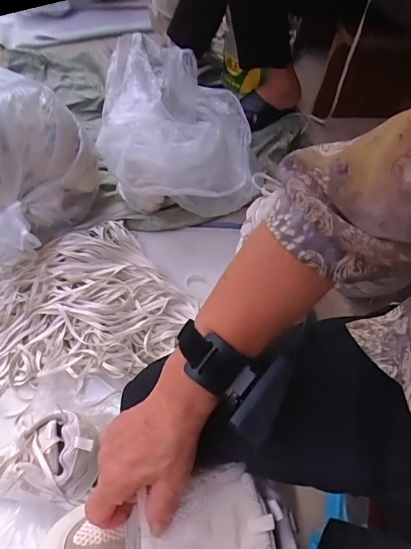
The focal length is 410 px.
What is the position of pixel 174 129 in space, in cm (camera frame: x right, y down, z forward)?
(-6.9, -32.5, 92.6)

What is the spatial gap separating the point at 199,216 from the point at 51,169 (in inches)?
13.74

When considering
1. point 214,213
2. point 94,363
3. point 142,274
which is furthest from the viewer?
point 214,213

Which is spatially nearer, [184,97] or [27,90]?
[27,90]

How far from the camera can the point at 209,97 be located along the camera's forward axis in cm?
106.7

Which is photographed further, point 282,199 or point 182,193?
point 182,193

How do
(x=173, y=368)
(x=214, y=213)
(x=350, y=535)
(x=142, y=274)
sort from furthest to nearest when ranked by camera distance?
(x=214, y=213), (x=142, y=274), (x=350, y=535), (x=173, y=368)

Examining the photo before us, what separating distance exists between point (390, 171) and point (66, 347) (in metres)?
0.712

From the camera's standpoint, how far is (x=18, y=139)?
83.2 centimetres

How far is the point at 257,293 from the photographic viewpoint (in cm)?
30.0

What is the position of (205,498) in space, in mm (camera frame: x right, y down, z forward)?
(0, 191, 352)

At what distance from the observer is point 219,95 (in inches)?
41.84

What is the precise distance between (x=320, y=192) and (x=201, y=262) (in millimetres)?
659

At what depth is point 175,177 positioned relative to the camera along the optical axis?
2.992 ft

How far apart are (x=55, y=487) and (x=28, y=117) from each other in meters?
0.691

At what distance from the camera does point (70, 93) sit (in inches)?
48.52

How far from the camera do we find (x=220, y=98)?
1.063m

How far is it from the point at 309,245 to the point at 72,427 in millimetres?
509

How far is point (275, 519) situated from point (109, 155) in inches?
29.25

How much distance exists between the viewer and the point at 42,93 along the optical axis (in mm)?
866

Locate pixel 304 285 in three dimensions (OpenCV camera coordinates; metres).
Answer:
(0.070, 0.008, 0.294)

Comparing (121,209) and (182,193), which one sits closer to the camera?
(182,193)

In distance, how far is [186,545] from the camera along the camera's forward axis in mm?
337
